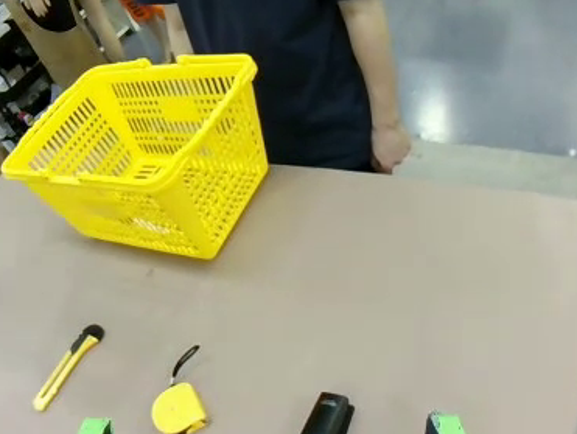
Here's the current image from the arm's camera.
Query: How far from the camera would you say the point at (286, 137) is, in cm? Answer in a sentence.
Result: Along the camera's viewing axis, the point at (286, 137) is 105.3 cm out.
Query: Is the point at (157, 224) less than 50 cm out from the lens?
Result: No
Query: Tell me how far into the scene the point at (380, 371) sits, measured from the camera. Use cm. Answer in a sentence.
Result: The z-distance from the camera to the point at (380, 371) is 58.8 cm.
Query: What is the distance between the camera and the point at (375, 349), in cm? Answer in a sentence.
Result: The range from the camera to the point at (375, 349) is 60.8 cm.
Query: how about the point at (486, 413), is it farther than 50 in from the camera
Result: No
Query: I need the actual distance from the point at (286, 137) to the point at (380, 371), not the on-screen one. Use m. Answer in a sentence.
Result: In the real scene, the point at (286, 137) and the point at (380, 371) are separated by 0.571 m, point to point.
